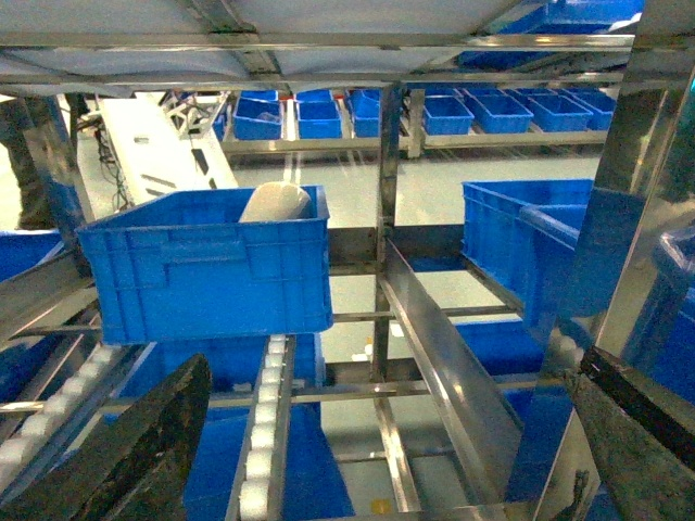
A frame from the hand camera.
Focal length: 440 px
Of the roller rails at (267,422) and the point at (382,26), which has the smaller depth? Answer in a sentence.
Looking at the roller rails at (267,422) and the point at (382,26), the camera sits closer to the point at (382,26).
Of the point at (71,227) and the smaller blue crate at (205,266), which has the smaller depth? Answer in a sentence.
Looking at the point at (71,227) and the smaller blue crate at (205,266), the camera sits closer to the smaller blue crate at (205,266).
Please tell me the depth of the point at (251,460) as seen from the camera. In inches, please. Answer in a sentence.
The depth of the point at (251,460) is 15.8 inches.
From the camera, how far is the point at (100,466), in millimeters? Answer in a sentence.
The point at (100,466) is at a depth of 67 millimeters.
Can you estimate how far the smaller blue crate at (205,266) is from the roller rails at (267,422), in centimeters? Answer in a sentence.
Going straight from the roller rails at (267,422) to the smaller blue crate at (205,266) covers 22.0 centimeters.
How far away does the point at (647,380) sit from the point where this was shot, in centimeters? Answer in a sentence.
The camera is separated from the point at (647,380) by 8.3 centimeters.
